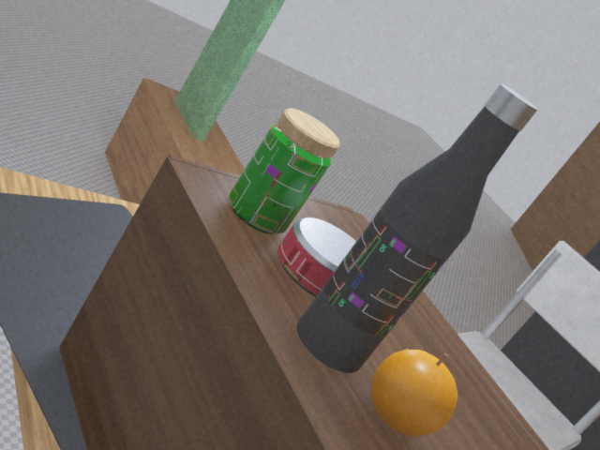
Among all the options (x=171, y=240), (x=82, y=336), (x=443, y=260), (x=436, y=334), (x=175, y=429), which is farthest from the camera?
(x=82, y=336)

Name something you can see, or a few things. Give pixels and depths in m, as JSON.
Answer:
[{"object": "bottle", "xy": [409, 239], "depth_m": 0.481}]

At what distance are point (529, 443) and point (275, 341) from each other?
25.1 cm

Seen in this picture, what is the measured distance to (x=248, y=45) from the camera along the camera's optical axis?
7.824 ft

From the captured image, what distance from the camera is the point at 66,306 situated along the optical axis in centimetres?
82.2

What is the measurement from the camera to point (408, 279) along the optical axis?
1.616ft

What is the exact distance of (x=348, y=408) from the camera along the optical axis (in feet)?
1.626

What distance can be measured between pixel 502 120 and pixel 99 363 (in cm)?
44.5

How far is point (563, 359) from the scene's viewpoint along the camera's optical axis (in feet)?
9.210

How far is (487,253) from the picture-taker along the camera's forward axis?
15.555 feet

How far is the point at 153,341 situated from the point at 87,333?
13.1 cm

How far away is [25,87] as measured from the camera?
2968 mm

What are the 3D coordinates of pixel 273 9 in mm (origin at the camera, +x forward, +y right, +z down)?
(2339, -88, -709)

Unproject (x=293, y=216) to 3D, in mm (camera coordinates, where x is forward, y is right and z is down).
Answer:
(648, -6, -8)

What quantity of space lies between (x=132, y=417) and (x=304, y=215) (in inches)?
10.25

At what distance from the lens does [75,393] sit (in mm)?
714

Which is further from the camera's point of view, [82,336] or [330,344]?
[82,336]

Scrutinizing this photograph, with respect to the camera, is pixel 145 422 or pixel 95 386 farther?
pixel 95 386
